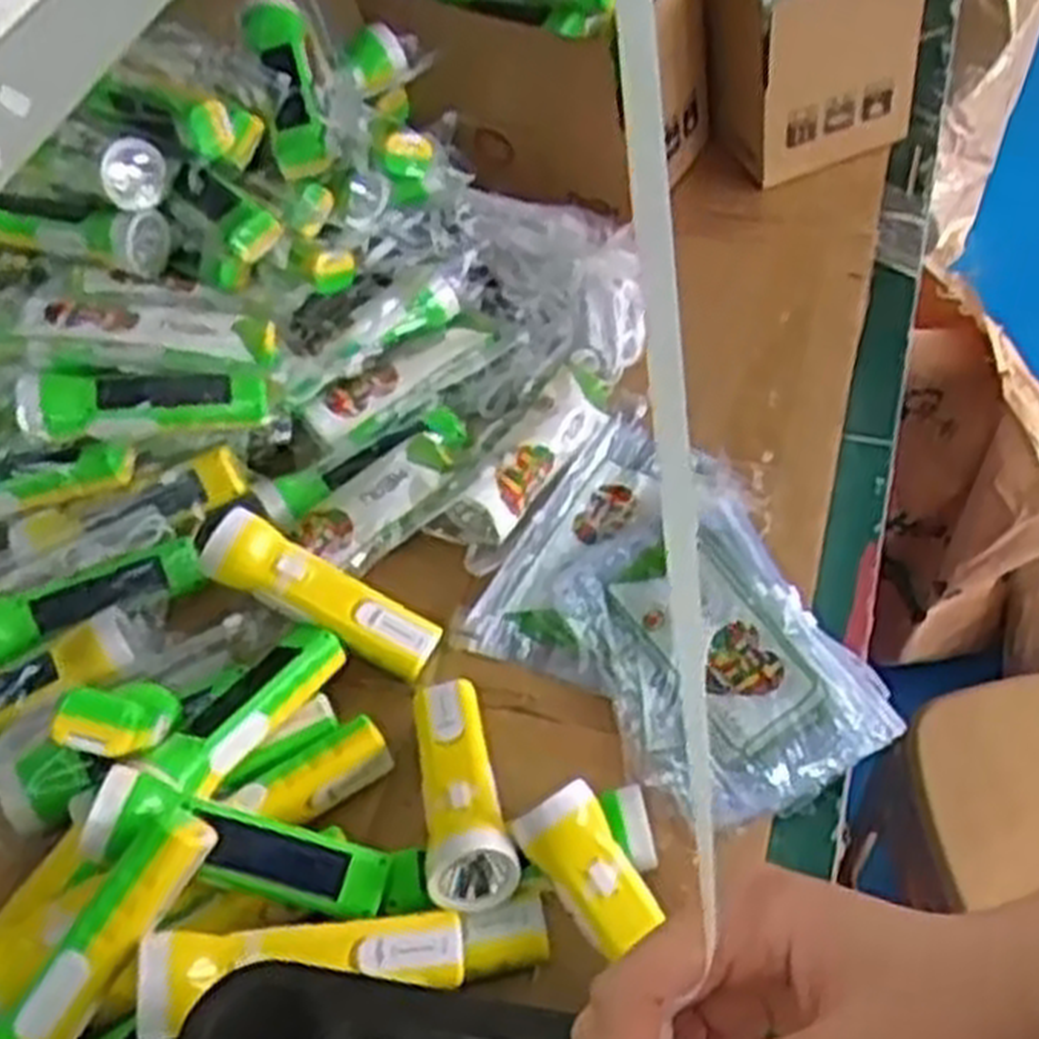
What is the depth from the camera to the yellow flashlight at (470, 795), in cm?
77.2
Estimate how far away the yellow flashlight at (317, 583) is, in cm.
84.3
